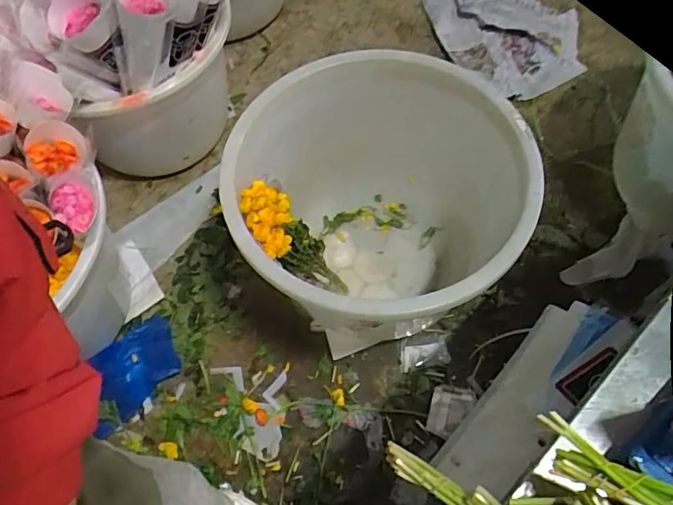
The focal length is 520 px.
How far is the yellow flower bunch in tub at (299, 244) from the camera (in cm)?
105.4
